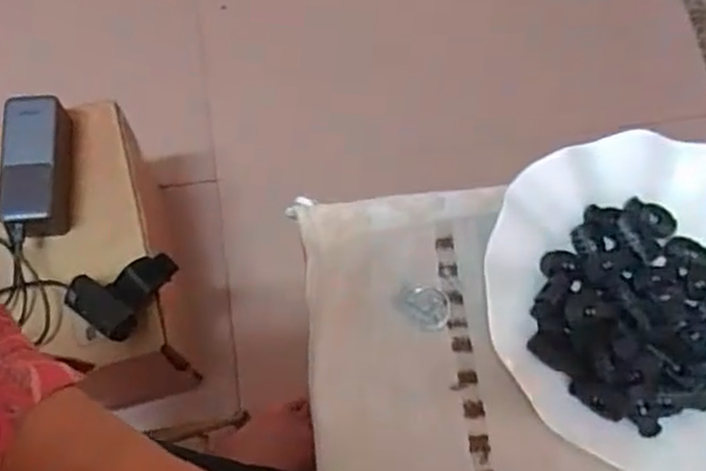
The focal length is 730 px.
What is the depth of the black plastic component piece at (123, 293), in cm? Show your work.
Endpoints: (163, 252), (102, 336)
True span: about 9.5 cm
Apparent span = sqrt((163 - 102)^2 + (336 - 252)^2) = 104 px
Distance from the camera = focal length * true span / apparent span = 730 * 9.5 / 104 = 66.7 cm
